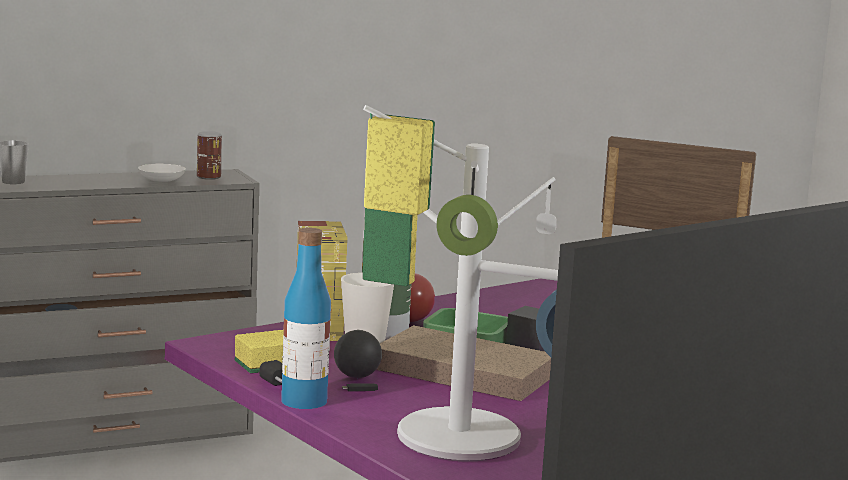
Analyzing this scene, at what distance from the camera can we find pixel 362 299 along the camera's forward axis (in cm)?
200.8

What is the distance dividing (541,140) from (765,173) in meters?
0.986

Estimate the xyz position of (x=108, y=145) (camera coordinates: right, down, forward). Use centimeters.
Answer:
(-94.6, -28.3, 421.0)

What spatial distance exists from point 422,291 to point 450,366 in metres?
0.271

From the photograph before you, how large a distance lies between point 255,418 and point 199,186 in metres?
0.756

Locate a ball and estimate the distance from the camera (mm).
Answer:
(357, 353), 1910 mm

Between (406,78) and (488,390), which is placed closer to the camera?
(488,390)

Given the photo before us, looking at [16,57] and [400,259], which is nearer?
[400,259]

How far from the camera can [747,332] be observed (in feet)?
5.079

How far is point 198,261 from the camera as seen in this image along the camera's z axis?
12.321ft

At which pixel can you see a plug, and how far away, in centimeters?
[361,387], 189.4 centimeters

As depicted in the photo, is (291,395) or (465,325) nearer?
(465,325)

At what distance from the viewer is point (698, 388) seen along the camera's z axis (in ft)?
4.972

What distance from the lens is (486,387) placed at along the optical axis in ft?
6.267

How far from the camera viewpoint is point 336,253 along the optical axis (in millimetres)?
2067

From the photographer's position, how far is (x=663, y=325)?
1.455 metres

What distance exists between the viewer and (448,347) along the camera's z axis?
6.549 ft

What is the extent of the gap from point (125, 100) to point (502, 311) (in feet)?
7.287

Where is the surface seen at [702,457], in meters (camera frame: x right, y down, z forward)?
(0.307, 0.240, 1.547)
